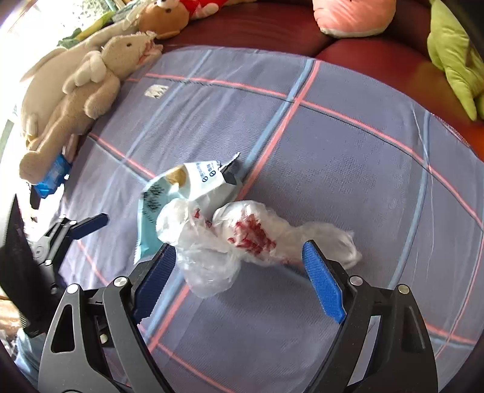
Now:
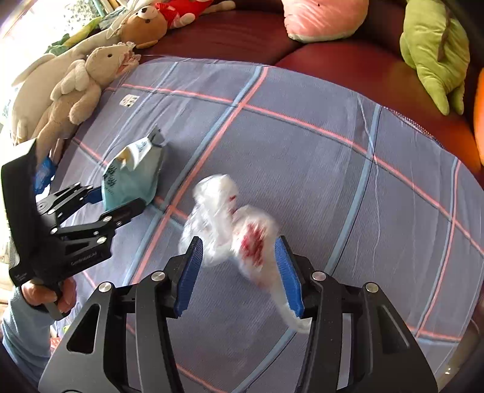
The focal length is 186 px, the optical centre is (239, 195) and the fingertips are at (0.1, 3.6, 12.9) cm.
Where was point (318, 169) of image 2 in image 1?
[383, 176]
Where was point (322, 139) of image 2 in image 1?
[384, 144]
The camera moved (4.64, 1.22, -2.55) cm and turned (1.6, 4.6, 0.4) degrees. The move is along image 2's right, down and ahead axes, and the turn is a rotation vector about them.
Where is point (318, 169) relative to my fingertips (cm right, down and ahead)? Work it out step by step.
In image 1: (383, 176)
Lens distortion: too large to triangulate
Depth ~ 17.2 cm
Right of the camera ~ 7.8 cm
Down from the camera ~ -2.5 cm
From the fingertips = (right, down, depth) - fingertips = (7.8, -2.5, 17.2) - (0.1, 3.6, 12.9) = (7.7, -6.1, 4.3) cm
Between the fingers? no
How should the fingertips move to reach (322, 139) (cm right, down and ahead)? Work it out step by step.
In image 1: (384, 144)
Lens distortion: too large to triangulate
Depth ~ 18.0 cm
Right of the camera ~ 8.9 cm
Down from the camera ~ -6.0 cm
From the fingertips = (right, down, depth) - fingertips = (8.9, -6.0, 18.0) - (0.1, 3.6, 12.9) = (8.8, -9.6, 5.1) cm
Between the fingers? no
